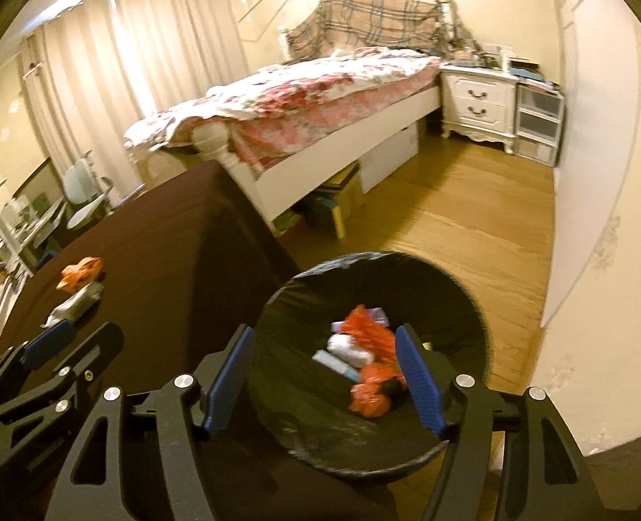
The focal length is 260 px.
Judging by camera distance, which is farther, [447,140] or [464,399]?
[447,140]

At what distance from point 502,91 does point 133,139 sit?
2375 millimetres

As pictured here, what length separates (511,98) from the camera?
1063mm

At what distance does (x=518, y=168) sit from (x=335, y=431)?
5.574 feet

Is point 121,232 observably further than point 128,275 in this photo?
Yes

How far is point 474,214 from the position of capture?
1012mm

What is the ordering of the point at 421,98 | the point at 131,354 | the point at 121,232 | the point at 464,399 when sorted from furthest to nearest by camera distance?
1. the point at 421,98
2. the point at 121,232
3. the point at 131,354
4. the point at 464,399

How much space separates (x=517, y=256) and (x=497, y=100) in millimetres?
1101

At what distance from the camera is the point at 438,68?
4.024 ft

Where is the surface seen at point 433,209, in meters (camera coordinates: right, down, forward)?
(0.505, -0.231, 1.088)

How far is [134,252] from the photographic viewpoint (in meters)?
0.253

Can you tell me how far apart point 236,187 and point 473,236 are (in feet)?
3.011

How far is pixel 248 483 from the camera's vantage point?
4.38 inches

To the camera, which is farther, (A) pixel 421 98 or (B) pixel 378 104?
(A) pixel 421 98

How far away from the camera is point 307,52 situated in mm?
2086

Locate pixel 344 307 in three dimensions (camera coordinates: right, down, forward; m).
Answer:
(0.033, 0.065, 0.360)

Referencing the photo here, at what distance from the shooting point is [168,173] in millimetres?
1088

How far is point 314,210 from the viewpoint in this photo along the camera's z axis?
1.061 m

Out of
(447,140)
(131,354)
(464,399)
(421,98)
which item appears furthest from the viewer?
(447,140)

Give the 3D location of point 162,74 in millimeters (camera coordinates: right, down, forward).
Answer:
(-1680, -1957, 1879)

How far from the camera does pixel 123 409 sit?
53 mm

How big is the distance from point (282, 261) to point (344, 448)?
0.374 m

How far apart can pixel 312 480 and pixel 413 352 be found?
16.6 centimetres
